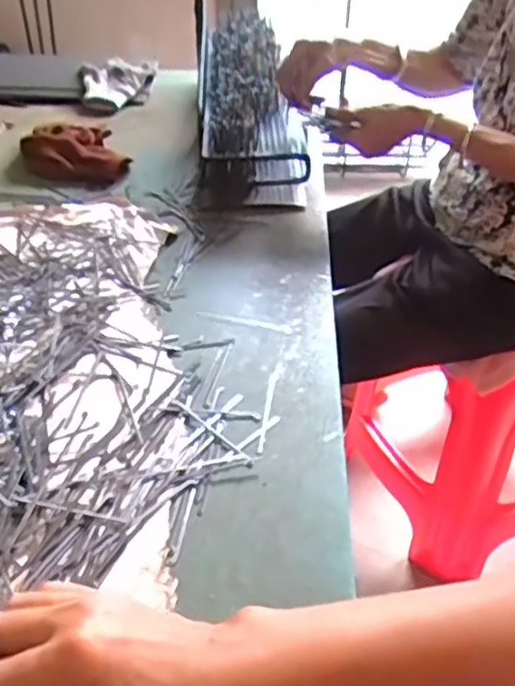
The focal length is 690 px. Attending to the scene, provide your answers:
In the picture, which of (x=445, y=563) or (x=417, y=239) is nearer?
(x=417, y=239)

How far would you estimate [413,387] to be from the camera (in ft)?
4.906

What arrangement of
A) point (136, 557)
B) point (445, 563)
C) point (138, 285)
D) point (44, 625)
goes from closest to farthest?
point (44, 625) → point (136, 557) → point (138, 285) → point (445, 563)

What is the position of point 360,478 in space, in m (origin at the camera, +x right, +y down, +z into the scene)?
(0.206, 0.271, 1.375)

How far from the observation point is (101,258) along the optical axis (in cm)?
89.0

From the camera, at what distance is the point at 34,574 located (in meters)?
0.509

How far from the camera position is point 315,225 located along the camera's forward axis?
959 mm

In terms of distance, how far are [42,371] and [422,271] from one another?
2.124 feet

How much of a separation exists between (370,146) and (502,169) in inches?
7.16

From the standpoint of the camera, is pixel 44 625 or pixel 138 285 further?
pixel 138 285

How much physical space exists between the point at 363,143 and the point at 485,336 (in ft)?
1.046

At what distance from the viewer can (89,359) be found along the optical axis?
72.5 cm

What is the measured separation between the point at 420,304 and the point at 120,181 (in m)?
0.494

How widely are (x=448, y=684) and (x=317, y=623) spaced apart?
2.65 inches

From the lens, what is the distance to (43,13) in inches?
72.27

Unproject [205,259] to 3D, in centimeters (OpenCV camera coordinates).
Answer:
(-6.7, -10.8, 89.2)

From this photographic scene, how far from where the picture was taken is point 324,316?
795mm

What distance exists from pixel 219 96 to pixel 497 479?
77.0 cm

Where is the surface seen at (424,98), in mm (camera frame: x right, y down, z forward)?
(263, -385, 1105)

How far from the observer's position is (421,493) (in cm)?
121.4

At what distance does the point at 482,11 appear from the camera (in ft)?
3.424

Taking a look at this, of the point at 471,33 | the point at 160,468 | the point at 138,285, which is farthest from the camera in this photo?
the point at 471,33

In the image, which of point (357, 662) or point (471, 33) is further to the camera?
point (471, 33)
